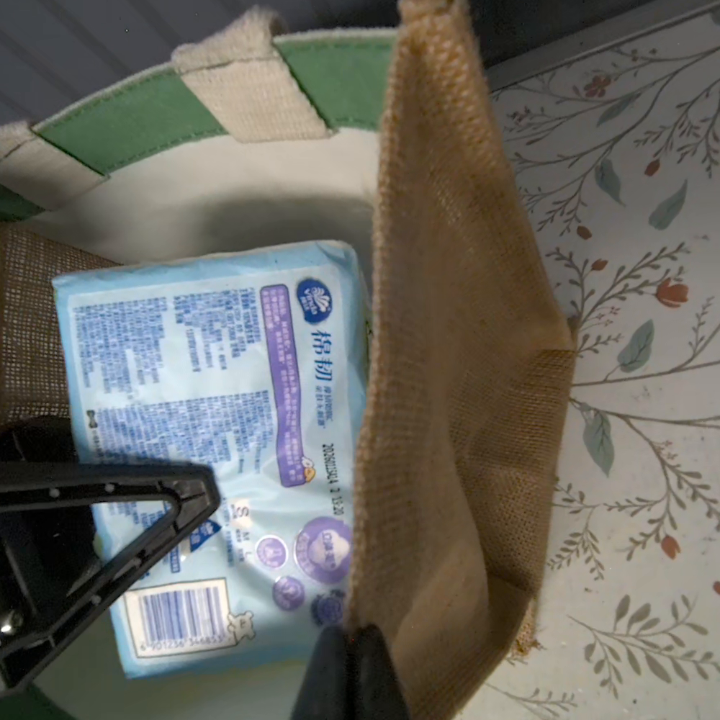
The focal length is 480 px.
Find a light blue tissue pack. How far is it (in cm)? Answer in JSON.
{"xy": [216, 351], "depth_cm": 16.0}
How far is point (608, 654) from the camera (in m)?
0.257
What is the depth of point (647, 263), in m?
0.290
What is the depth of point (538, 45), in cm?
35.4
